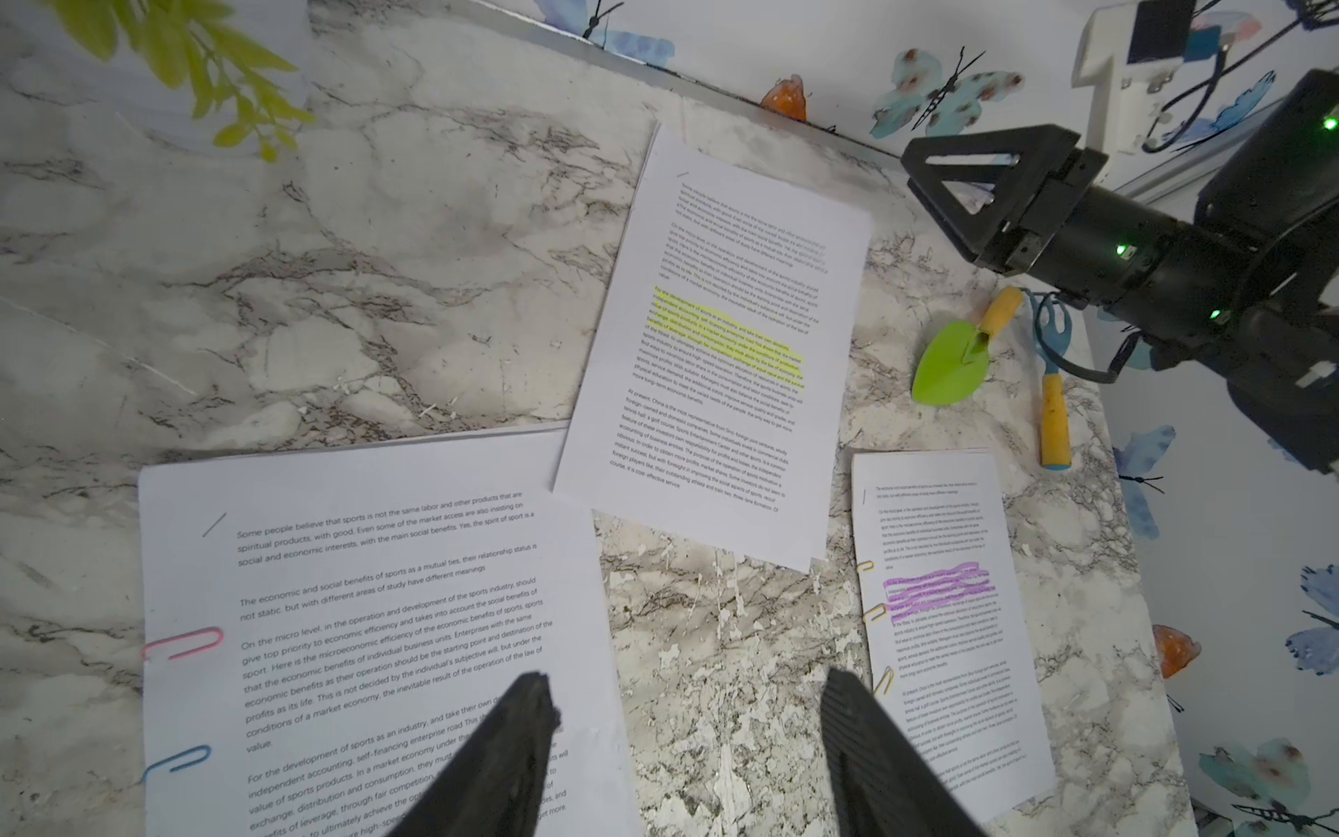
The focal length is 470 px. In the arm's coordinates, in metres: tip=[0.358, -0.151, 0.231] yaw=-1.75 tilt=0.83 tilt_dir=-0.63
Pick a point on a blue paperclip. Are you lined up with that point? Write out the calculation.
Blue paperclip: at (178, 759)
Going straight down, the gripper lands at: (523, 606)
Offset right in the image ≈ -0.147 m
Offset up in the image ≈ -0.056 m
Image right, in the arm's axes = (cos(yaw), sin(yaw)) = (cos(-1.75), sin(-1.75)) = (-0.178, -0.984)
Image up, in the arm's axes = (-sin(yaw), cos(yaw)) = (0.984, -0.178)
Move = offset right · image right + offset up · image up = -0.147 · (-0.178, -0.984) + (-0.056) · (0.984, -0.178) = (-0.029, 0.155) m
Target = tip + move = (0.358, -0.151) + (-0.029, 0.155) = (0.329, 0.004) m
Length of the move = √((-0.029)² + 0.155²) = 0.158 m
Lined up (within 0.02 m)? 0.158 ≥ 0.02, so no
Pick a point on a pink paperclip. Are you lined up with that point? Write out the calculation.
Pink paperclip: at (182, 642)
Going straight down, the gripper lands at: (523, 606)
Offset right in the image ≈ -0.154 m
Offset up in the image ≈ -0.009 m
Image right, in the arm's axes = (cos(yaw), sin(yaw)) = (cos(-1.75), sin(-1.75)) = (-0.178, -0.984)
Image up, in the arm's axes = (-sin(yaw), cos(yaw)) = (0.984, -0.178)
Move = offset right · image right + offset up · image up = -0.154 · (-0.178, -0.984) + (-0.009) · (0.984, -0.178) = (0.019, 0.153) m
Target = tip + move = (0.358, -0.151) + (0.019, 0.153) = (0.377, 0.002) m
Length of the move = √(0.019² + 0.153²) = 0.154 m
Lined up (within 0.02 m)? 0.154 ≥ 0.02, so no
